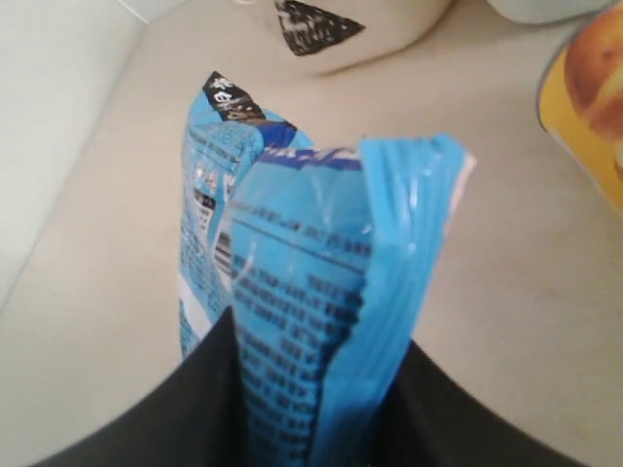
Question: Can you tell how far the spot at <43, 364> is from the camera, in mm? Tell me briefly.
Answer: The z-distance from the camera to the spot at <43, 364> is 566 mm.

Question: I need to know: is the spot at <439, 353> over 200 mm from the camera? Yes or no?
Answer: Yes.

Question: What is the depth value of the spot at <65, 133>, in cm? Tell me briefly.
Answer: The camera sees the spot at <65, 133> at a depth of 79.2 cm.

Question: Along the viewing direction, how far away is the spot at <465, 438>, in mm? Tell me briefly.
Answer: The camera sees the spot at <465, 438> at a depth of 66 mm.

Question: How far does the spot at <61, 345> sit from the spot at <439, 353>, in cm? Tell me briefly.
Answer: Going straight from the spot at <439, 353> to the spot at <61, 345> covers 47.4 cm.

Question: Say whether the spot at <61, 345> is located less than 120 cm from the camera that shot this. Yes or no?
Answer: Yes.

